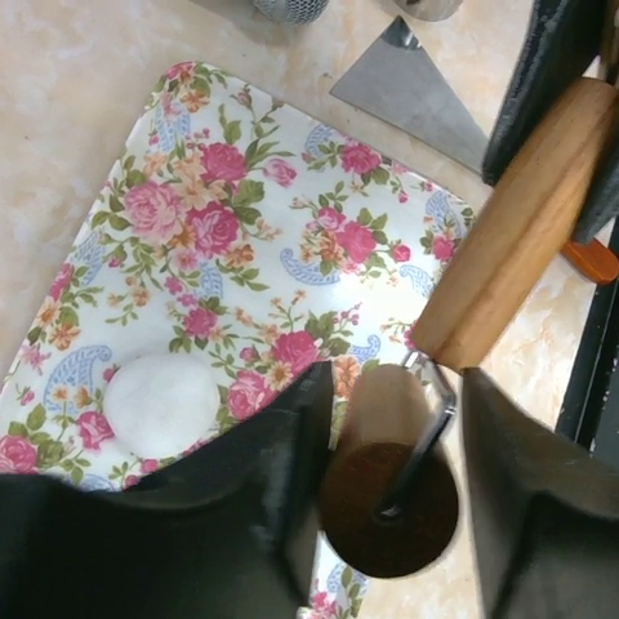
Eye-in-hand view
Input: Depth reading at the wooden handle @ <519, 235> in inches?
Output: 6.0 inches.
Input: I need the width of the wooden handle @ <519, 235>. In inches, please.
Output: 0.9 inches.
Input: How long is the wooden handle @ <519, 235> in inches?
Output: 3.4 inches.
Input: Calculate the distance from the dough @ <161, 402> to the wooden handle @ <519, 235>. In inches, please.
Output: 8.1 inches.
